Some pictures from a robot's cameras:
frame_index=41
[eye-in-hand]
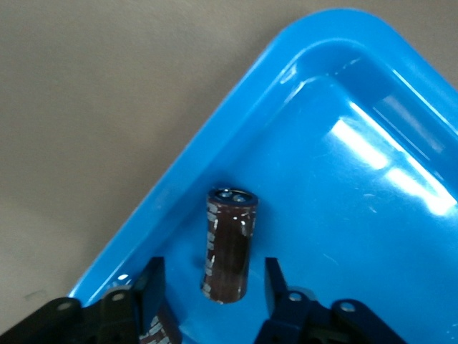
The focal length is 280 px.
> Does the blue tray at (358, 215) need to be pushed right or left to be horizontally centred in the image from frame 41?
left
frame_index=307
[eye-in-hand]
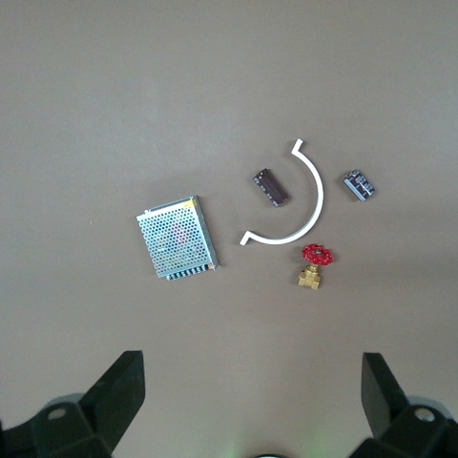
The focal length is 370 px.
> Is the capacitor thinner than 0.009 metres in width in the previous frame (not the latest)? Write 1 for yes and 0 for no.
0
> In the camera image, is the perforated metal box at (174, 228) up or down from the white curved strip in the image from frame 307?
down
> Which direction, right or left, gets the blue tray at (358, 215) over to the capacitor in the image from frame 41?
left
